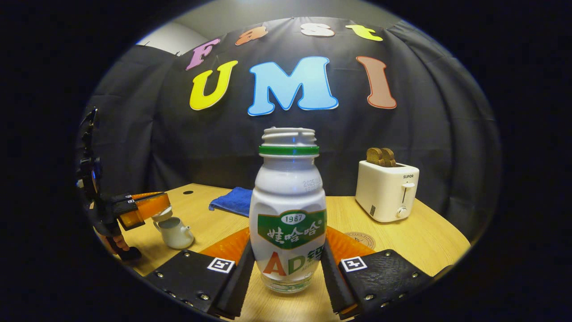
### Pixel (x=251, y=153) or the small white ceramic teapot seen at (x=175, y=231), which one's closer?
small white ceramic teapot seen at (x=175, y=231)

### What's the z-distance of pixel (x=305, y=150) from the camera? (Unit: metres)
0.077

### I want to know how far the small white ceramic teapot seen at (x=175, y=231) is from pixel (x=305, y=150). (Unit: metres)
0.288

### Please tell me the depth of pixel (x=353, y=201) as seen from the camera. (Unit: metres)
0.472

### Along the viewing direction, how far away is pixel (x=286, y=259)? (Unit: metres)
0.074

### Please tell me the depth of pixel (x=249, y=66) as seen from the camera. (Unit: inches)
19.7

